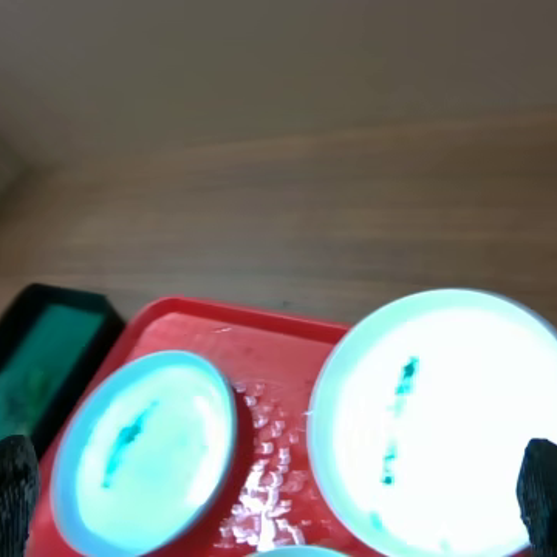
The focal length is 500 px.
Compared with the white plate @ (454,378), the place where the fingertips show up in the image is lower.
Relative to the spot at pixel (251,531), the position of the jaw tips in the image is higher.
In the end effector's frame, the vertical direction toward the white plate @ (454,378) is down.
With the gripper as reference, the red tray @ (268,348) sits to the left.
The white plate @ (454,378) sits 294 millimetres from the gripper's fingertips.
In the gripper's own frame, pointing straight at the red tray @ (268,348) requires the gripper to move down.
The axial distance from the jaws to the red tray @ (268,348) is 324 millimetres.
